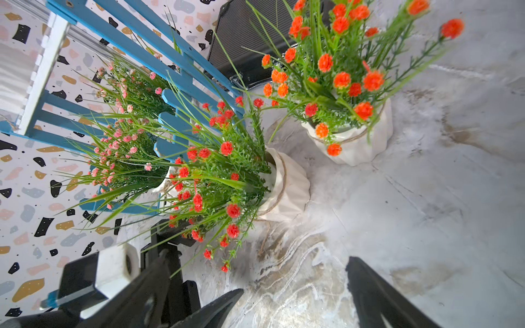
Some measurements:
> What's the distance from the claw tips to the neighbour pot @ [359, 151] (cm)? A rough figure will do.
17 cm
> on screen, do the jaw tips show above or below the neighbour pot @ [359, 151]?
below
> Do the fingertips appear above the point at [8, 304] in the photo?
yes
